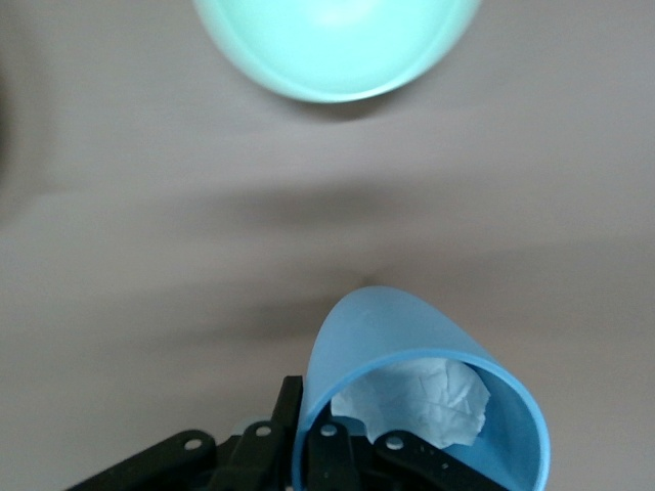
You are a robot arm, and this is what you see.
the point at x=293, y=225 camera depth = 27.4 cm
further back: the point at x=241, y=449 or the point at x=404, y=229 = The point at x=404, y=229
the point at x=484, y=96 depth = 25.5 cm
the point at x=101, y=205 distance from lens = 26.8 cm
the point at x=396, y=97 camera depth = 25.4 cm
